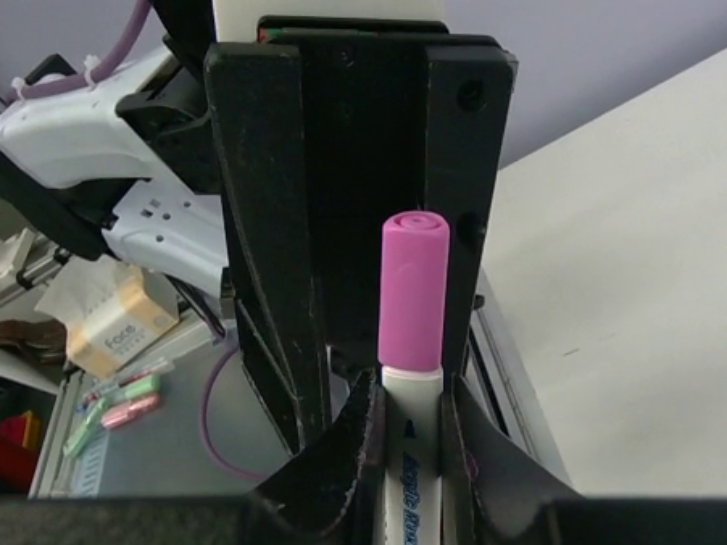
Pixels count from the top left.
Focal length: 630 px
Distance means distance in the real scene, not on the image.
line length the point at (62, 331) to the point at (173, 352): 93.4 centimetres
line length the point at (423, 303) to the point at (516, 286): 50.4 centimetres
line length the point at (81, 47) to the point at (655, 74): 61.3 centimetres
